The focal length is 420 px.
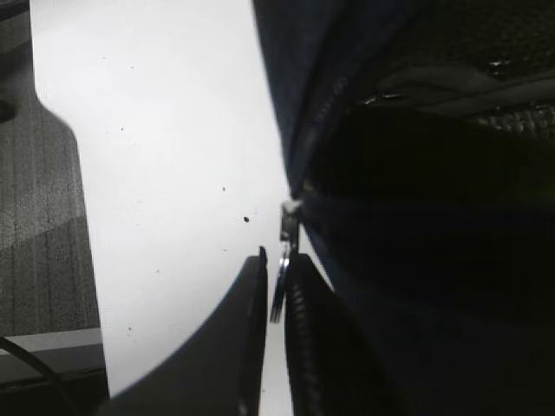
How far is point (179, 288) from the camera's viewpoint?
0.212 m

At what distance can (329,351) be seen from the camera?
7.3cm

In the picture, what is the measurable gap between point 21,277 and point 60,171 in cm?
31.2

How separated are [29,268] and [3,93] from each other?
714 millimetres

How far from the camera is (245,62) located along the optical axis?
27.5 cm

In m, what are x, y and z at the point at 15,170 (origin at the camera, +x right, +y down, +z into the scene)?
(-0.791, -0.064, 1.284)

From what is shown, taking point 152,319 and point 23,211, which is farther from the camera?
point 23,211

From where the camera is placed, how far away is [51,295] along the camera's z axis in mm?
1054

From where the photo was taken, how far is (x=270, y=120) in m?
0.248

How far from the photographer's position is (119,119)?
0.277 m

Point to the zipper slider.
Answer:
(289,212)

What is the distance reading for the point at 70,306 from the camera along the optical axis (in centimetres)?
102.6

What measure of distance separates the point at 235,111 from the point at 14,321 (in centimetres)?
107.1

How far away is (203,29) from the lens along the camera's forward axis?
29.9 centimetres

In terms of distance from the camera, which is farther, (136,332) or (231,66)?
(231,66)

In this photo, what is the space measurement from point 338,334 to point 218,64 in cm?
23.5

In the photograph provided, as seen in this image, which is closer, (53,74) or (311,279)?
(311,279)

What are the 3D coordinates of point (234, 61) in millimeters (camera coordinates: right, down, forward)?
(-29, -85, 278)
